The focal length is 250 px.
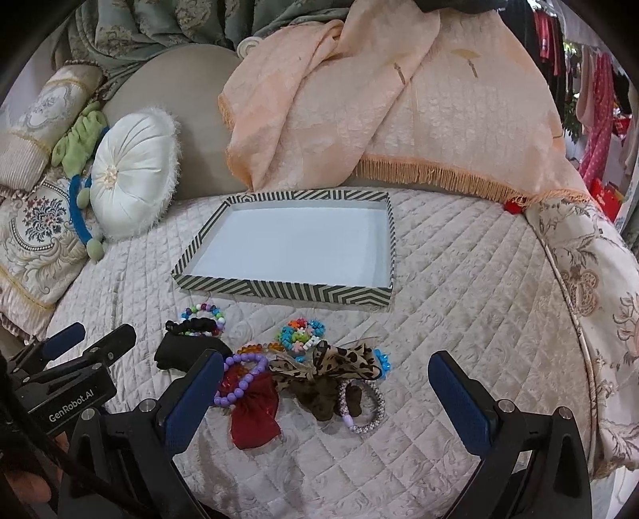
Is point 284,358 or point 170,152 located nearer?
point 284,358

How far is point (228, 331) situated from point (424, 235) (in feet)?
1.105

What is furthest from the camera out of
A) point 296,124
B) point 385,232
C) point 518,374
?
point 296,124

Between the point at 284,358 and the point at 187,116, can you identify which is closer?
the point at 284,358

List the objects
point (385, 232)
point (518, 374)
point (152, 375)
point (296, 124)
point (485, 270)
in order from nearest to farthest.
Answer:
point (518, 374) → point (152, 375) → point (485, 270) → point (385, 232) → point (296, 124)

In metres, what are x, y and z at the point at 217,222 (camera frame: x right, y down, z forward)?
(-0.209, -0.123, 0.455)

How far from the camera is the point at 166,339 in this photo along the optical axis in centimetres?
27.1

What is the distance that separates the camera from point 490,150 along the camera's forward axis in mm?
378

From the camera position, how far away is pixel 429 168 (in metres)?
0.439

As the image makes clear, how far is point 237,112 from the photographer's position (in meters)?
0.452

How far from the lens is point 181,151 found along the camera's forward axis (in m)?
0.499

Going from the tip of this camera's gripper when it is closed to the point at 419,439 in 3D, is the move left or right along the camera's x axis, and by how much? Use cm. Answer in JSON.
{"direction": "right", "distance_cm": 9.3}

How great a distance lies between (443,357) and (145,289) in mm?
484

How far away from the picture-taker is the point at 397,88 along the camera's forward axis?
13.60 inches

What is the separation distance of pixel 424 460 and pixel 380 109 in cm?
53.5

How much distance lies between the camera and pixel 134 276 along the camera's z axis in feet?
1.360

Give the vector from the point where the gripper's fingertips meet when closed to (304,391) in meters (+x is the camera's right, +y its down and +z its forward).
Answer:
(-0.016, 0.060, 0.075)

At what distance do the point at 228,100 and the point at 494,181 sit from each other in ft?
2.147

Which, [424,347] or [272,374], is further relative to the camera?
[424,347]

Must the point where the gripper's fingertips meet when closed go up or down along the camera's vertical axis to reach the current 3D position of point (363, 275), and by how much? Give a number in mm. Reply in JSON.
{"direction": "up", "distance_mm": 48}

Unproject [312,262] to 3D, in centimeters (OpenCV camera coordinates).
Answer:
(-1.4, -3.0, 36.7)

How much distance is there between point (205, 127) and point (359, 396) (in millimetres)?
682

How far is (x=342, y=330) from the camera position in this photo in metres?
0.287

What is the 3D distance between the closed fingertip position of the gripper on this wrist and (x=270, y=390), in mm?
114

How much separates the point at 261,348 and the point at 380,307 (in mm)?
153

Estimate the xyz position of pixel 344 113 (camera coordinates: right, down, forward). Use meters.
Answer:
(0.045, -0.335, 0.403)

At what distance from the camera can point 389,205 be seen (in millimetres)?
388
